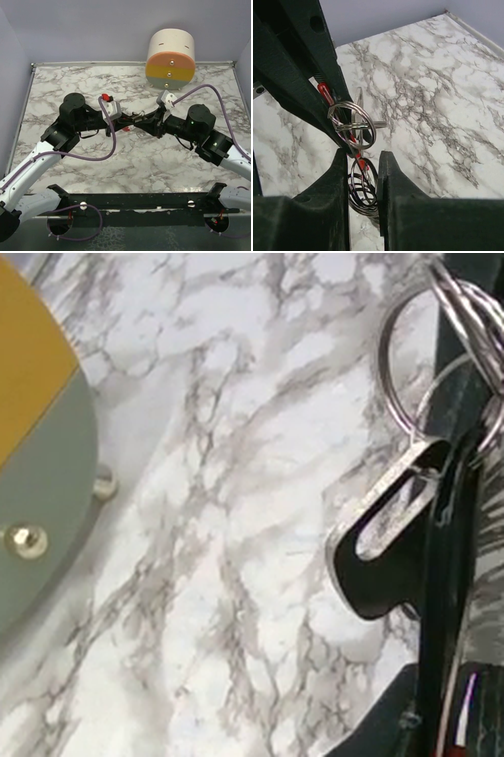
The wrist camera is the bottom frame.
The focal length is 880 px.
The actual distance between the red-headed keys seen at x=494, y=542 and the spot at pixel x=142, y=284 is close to 706 mm.
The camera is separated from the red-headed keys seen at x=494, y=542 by 137 mm.
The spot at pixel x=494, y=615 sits 137 mm from the camera.
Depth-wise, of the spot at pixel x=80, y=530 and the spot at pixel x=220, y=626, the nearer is the spot at pixel x=220, y=626.
